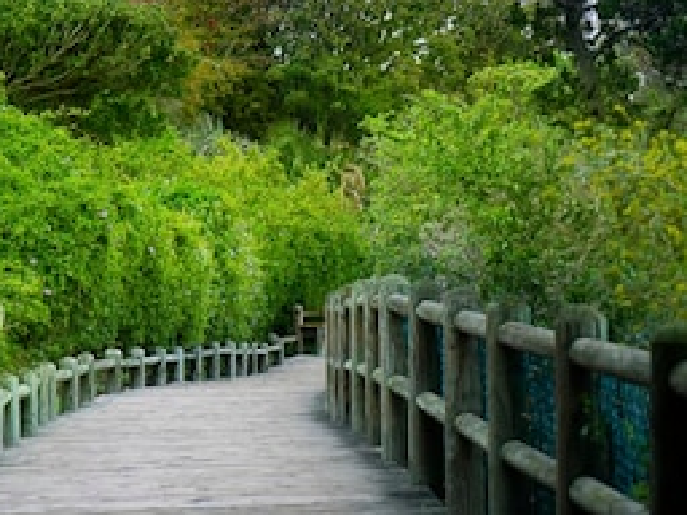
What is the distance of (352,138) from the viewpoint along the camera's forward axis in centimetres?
4838

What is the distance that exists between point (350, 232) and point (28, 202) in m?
21.7

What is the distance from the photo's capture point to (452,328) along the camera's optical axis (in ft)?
35.1

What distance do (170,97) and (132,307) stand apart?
1287 cm

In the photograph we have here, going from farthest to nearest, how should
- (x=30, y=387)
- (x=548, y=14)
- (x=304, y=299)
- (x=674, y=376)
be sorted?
(x=304, y=299)
(x=548, y=14)
(x=30, y=387)
(x=674, y=376)

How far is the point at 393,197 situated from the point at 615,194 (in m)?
11.4

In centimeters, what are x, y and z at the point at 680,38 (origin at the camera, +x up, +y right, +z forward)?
(289, 444, 2822)

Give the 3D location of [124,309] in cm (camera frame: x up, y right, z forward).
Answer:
(-63, -262, 2522)

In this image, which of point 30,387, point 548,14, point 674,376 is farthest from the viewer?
point 548,14

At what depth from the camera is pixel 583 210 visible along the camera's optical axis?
1400cm

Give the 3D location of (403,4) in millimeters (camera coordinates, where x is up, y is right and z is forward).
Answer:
(5683, 1349, 47399)

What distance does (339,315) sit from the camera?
20.1 m

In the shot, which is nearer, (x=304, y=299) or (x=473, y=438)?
(x=473, y=438)

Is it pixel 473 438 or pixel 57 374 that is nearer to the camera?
pixel 473 438

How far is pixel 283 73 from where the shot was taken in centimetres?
4720

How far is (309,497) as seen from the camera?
12.5 meters

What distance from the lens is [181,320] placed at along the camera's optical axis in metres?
28.6

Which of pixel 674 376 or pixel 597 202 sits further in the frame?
pixel 597 202

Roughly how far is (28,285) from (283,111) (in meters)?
28.9

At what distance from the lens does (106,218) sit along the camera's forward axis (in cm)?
2181

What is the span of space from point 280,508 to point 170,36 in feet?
76.2

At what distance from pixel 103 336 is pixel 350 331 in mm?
6617

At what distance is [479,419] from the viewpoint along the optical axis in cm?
1044
